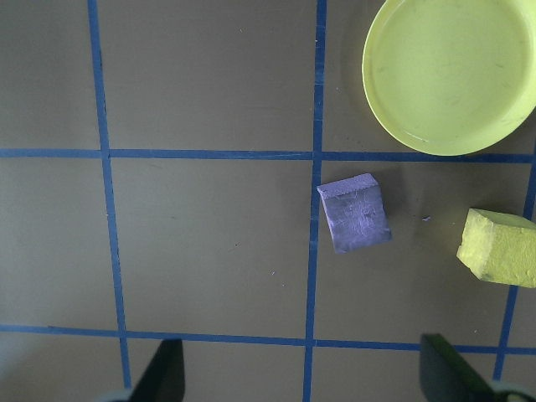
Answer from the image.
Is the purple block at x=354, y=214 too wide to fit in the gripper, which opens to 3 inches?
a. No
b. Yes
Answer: a
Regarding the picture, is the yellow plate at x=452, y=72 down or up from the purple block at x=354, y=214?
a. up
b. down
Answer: a
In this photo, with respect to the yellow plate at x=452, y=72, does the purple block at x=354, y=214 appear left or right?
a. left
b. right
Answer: a
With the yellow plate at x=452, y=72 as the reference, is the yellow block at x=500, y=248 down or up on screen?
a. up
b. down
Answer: b
